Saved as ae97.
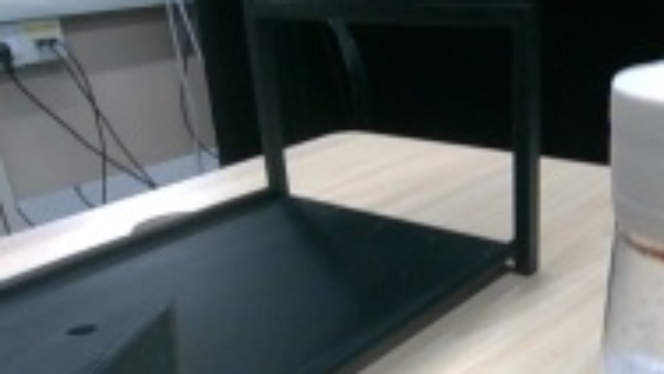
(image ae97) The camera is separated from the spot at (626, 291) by 171 mm.
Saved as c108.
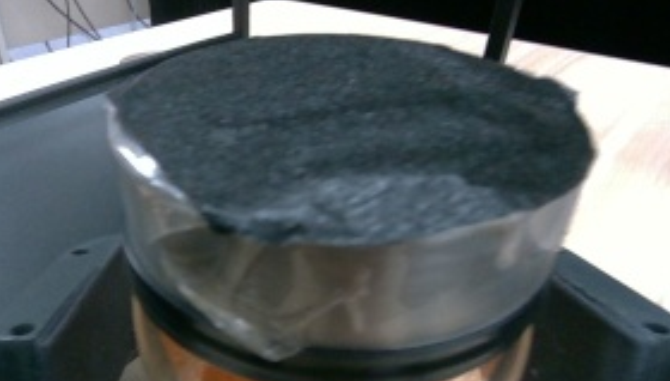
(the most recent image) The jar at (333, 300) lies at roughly 51 mm from the camera.
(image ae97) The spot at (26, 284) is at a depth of 406 mm.
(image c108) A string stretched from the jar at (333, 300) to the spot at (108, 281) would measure 46 mm.
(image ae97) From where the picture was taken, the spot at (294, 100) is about 1547 mm away.
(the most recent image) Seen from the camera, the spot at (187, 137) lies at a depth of 60 mm.
